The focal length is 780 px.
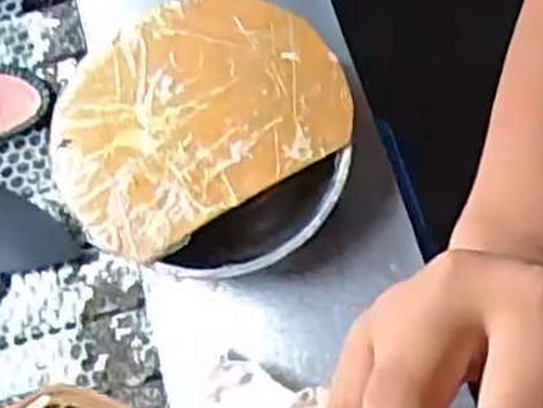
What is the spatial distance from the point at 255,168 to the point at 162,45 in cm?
14.0

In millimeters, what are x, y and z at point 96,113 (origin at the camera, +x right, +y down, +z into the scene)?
(-143, -77, 672)

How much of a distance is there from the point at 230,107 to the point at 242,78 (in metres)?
0.027

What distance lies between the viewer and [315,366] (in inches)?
25.93

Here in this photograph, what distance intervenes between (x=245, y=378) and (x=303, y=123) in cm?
21.0

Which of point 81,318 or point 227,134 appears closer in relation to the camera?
point 227,134

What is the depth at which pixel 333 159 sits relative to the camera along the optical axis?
636mm

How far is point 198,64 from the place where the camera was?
2.188 feet

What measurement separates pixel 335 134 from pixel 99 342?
280 millimetres

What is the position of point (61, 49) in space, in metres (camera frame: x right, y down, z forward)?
(-0.209, -0.157, 0.817)

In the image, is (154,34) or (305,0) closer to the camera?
(154,34)

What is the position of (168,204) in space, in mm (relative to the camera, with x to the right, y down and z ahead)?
(-81, 0, 641)

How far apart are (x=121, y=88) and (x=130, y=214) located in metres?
0.111

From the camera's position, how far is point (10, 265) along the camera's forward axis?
74.3 centimetres

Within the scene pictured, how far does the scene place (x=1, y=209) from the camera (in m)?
0.761

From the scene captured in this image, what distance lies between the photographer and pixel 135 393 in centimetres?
70.6

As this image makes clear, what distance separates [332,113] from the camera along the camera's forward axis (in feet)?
2.109

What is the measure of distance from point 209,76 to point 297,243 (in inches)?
6.37

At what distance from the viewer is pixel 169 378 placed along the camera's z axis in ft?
2.298

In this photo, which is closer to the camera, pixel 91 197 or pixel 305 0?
pixel 91 197

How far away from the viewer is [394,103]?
1.076m
